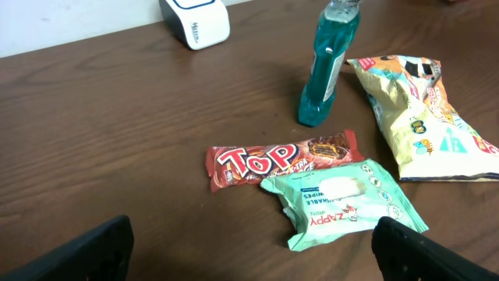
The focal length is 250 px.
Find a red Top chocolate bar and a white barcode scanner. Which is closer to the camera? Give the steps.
Red Top chocolate bar: pixel (238, 165), depth ≈ 25.6 cm
White barcode scanner: pixel (196, 18), depth ≈ 41.2 cm
Depths: 25.6 < 41.2
Answer: red Top chocolate bar
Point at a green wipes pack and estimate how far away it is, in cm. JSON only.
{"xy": [337, 199], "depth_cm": 21.7}
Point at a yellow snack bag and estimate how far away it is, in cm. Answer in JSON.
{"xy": [442, 152], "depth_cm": 24.3}
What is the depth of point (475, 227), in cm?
24.0
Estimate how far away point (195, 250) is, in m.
0.221
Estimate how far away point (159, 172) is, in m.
0.273
